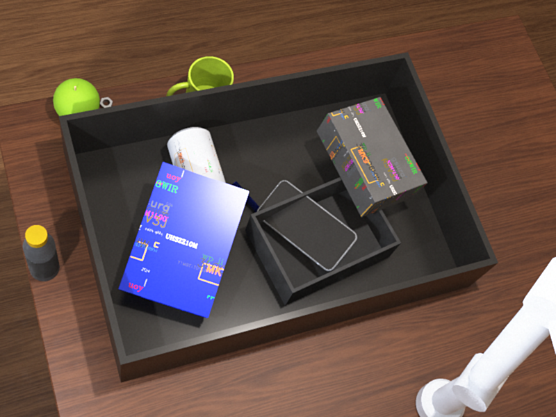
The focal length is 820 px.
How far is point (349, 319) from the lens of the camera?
1.338m

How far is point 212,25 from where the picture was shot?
2.393m

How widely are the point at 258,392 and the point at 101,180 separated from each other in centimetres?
43.1

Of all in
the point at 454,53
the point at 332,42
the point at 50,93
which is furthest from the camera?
the point at 332,42

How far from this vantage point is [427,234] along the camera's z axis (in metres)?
1.425

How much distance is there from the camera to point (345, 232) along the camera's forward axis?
4.348 ft

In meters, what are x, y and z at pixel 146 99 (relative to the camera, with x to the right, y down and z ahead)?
(-0.229, -0.192, 1.441)

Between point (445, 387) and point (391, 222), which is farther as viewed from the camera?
point (391, 222)

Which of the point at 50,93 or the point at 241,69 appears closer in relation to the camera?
the point at 241,69

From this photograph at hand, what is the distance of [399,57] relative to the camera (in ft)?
4.663

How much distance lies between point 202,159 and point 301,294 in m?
0.269

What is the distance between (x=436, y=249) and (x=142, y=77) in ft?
3.825

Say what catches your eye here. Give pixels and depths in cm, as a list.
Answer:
- phone (309, 227): 133.6 cm
- box (370, 156): 131.7 cm
- bottle (40, 254): 118.5 cm
- book (184, 240): 126.6 cm

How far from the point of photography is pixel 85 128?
130.6 centimetres

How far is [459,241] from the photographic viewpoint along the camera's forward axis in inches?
54.37

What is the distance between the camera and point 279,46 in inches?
94.58

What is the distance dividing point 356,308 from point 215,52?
4.181 ft

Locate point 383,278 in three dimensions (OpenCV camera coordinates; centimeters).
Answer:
(17.6, 11.7, 137.8)
